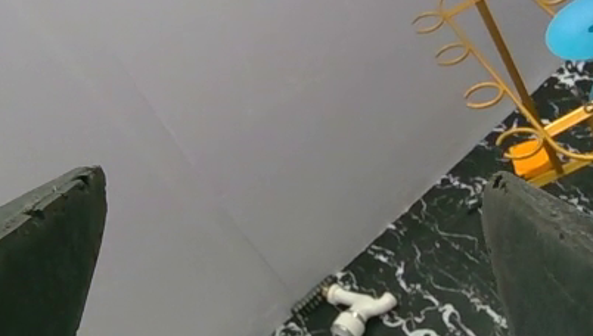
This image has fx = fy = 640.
From the lens, pixel column 459, row 105 is about 95.5 cm away.
The camera is separated from pixel column 465, row 22 by 90.8 cm.
As the crow flies, pixel column 11, row 70 to pixel column 151, row 55 is 14.7 cm.
